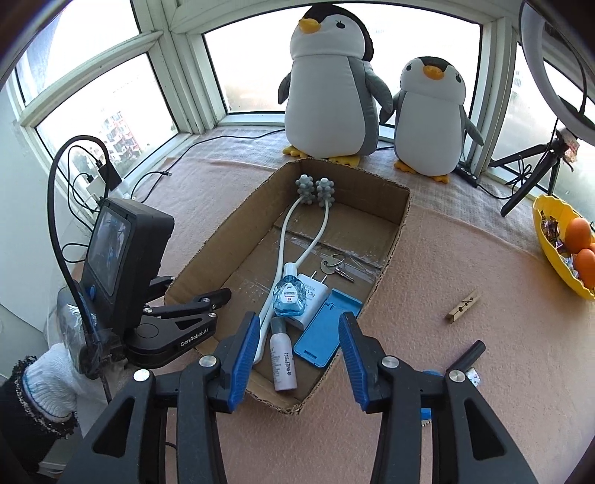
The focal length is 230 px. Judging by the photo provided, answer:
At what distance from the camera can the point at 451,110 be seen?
9.01 inches

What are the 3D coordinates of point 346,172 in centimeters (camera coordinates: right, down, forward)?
(6.0, -11.0, 27.5)

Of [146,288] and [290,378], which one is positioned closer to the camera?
[146,288]

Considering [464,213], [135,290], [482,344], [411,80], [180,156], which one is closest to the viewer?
[135,290]

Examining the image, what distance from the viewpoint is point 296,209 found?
12.44 inches

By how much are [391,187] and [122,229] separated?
0.869ft

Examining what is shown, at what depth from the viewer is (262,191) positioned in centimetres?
27.5

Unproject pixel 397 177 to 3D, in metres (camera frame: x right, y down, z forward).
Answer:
(0.168, -0.140, 0.348)

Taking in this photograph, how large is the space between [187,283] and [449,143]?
0.411 meters

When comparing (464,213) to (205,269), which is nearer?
(205,269)

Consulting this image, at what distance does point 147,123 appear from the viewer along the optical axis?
1.482 ft

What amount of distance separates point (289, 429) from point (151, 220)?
0.687 feet

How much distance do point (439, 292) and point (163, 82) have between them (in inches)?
30.20

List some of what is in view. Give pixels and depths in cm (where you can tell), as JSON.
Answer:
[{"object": "cardboard box", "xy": [394, 227]}, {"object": "small white bottle", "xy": [283, 361], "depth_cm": 19.1}, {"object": "clear blue bottle", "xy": [289, 296]}, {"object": "tripod", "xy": [536, 175]}, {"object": "blue phone stand", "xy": [327, 328], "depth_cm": 21.7}, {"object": "yellow bowl", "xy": [547, 238]}]

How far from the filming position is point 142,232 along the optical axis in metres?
0.109

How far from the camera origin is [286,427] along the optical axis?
177mm

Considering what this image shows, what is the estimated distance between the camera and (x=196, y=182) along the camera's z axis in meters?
0.413

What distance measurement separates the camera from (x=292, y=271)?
22.4 centimetres
